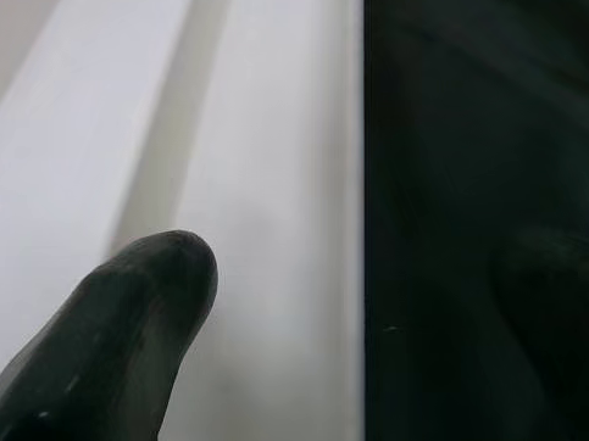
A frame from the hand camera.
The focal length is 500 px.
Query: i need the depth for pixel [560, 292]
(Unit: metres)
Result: 0.077
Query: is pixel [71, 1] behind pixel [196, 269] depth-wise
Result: yep
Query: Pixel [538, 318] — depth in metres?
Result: 0.081
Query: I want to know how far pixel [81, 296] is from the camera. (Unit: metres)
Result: 0.069
